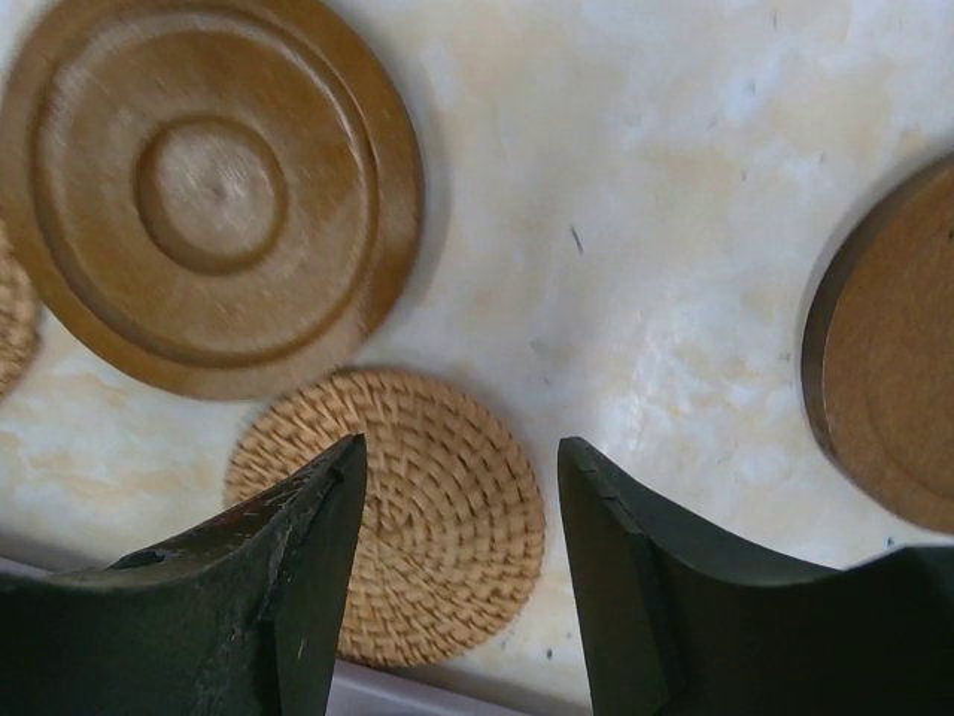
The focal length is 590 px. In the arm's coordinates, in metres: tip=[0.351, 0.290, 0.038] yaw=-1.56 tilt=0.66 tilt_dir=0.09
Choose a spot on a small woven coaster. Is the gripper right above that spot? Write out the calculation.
Small woven coaster: pixel (18, 297)
Going straight down, the gripper lands at: (466, 422)
Offset right in the image ≈ -0.126 m
Offset up in the image ≈ 0.033 m
Image right, in the arm's axes = (cos(yaw), sin(yaw)) = (cos(-1.56), sin(-1.56)) = (0.011, -1.000)
Image up, in the arm's axes = (-sin(yaw), cos(yaw)) = (1.000, 0.011)
Move = offset right × image right + offset up × image up = -0.126 × (0.011, -1.000) + 0.033 × (1.000, 0.011) = (0.032, 0.126) m
New position = tip + move = (0.351, 0.290) + (0.032, 0.126) = (0.383, 0.416) m
Distance to move = √(0.032² + 0.126²) = 0.130 m
Lined up (within 0.02 m)? 0.130 ≥ 0.02, so no
